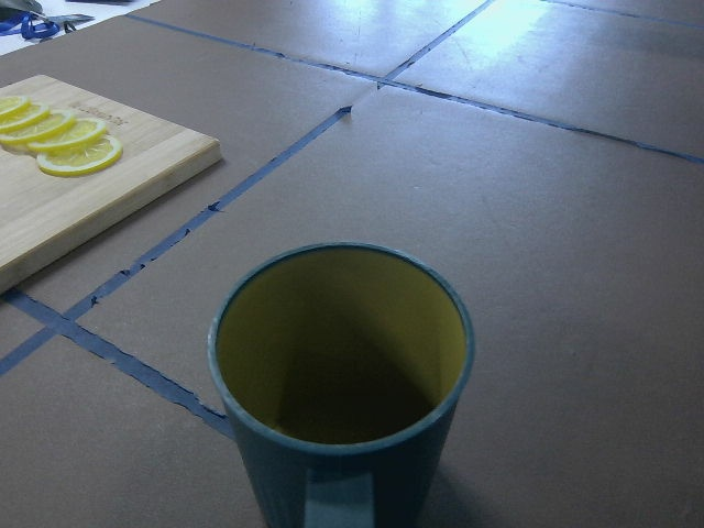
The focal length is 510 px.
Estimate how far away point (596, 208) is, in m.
0.376
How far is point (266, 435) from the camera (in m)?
0.136
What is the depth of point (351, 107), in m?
0.492
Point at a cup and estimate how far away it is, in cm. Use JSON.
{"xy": [365, 325], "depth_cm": 21.1}
